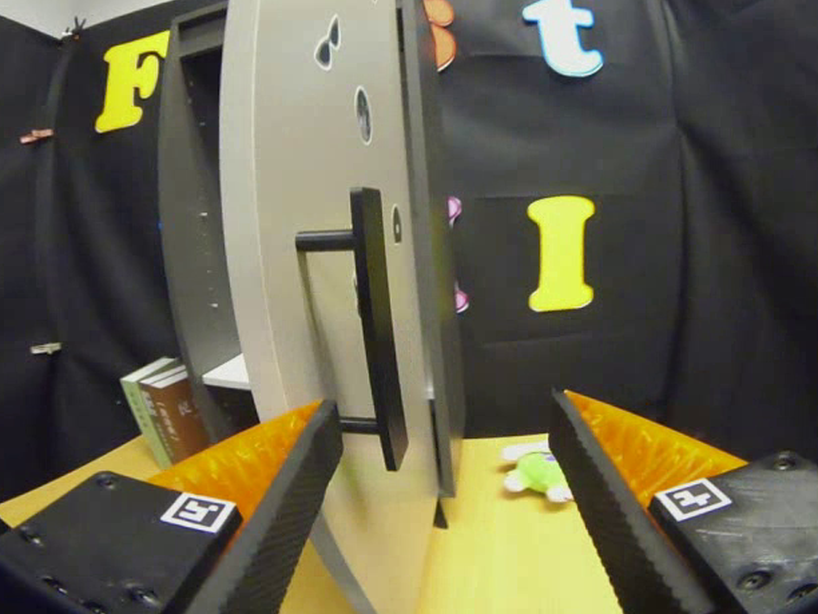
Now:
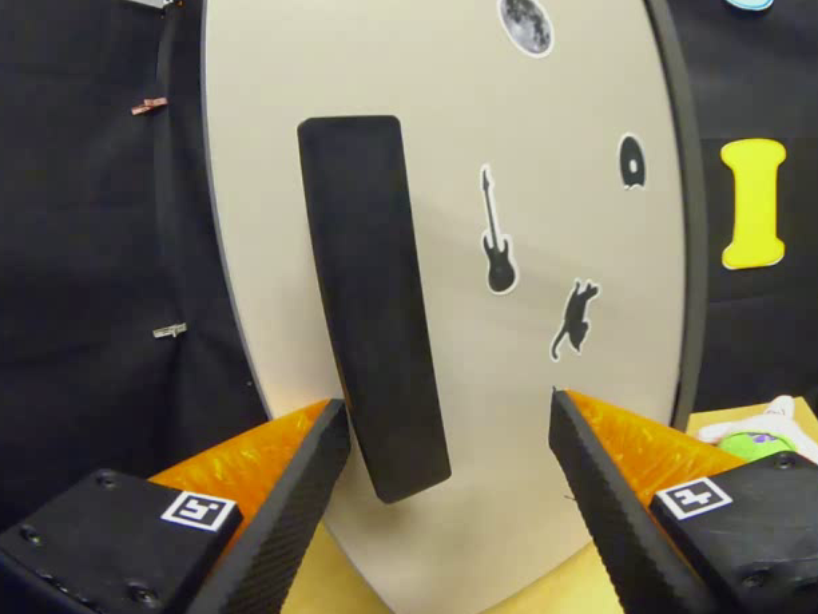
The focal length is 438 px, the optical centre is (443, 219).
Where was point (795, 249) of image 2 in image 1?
[603, 293]
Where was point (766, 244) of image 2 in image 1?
[574, 289]
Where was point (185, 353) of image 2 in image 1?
[60, 370]
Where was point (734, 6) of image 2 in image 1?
[559, 73]
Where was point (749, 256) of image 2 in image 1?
[556, 300]
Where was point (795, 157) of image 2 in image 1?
[604, 211]
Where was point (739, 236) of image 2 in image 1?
[546, 282]
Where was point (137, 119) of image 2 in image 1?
[24, 148]
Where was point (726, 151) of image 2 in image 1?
[533, 208]
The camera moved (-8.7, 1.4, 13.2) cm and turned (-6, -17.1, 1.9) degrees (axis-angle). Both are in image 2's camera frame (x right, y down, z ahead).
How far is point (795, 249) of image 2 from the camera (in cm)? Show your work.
In image 1: (603, 293)
Lens distortion: too large to triangulate
Depth by eye ~ 70.5 cm
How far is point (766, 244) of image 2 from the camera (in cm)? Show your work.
In image 1: (574, 289)
Lens distortion: too large to triangulate
Depth by eye ~ 72.7 cm
